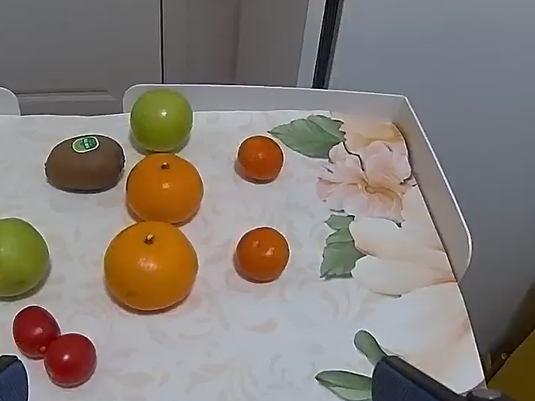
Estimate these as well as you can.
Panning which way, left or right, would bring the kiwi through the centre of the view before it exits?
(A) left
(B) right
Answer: (A) left
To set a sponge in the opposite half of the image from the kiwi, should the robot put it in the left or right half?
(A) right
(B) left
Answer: (A) right
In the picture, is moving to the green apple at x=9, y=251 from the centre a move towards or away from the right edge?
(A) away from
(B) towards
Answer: (A) away from
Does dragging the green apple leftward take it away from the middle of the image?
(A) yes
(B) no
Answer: (A) yes
